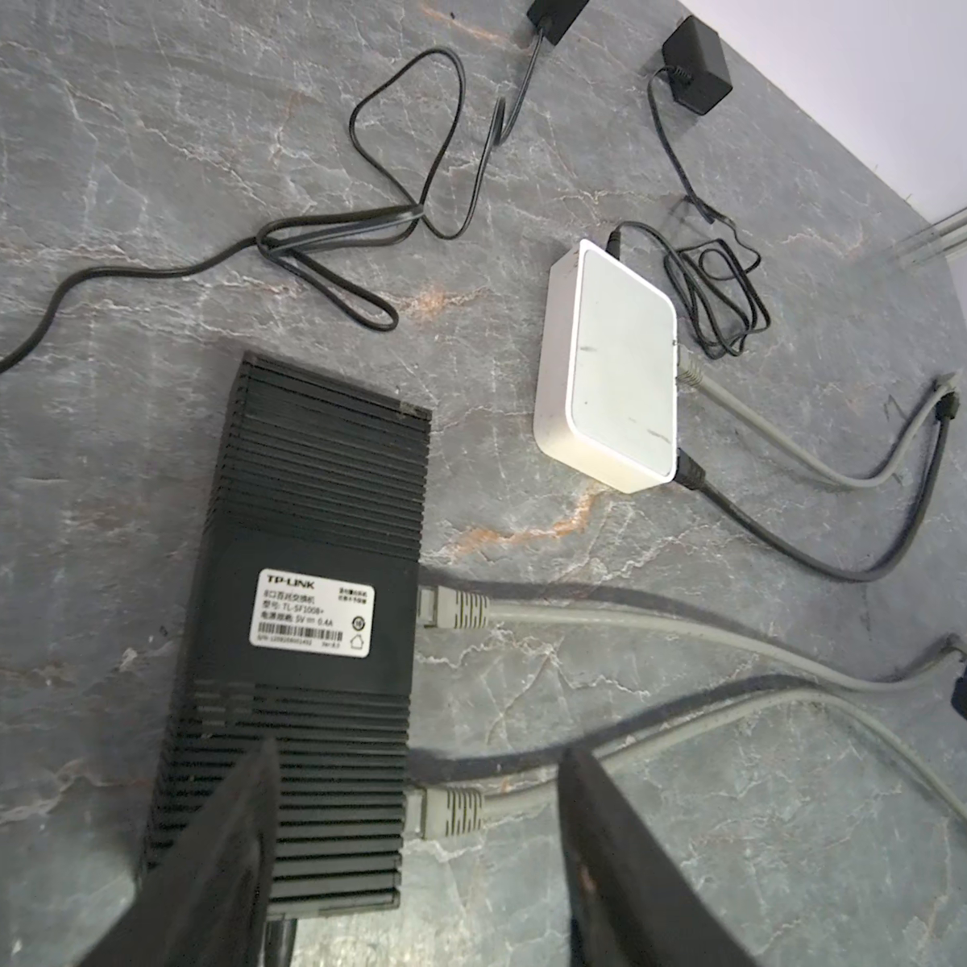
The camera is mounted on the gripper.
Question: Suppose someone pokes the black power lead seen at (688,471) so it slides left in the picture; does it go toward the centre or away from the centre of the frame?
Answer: Toward the centre

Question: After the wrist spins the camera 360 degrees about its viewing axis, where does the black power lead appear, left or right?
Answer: Right

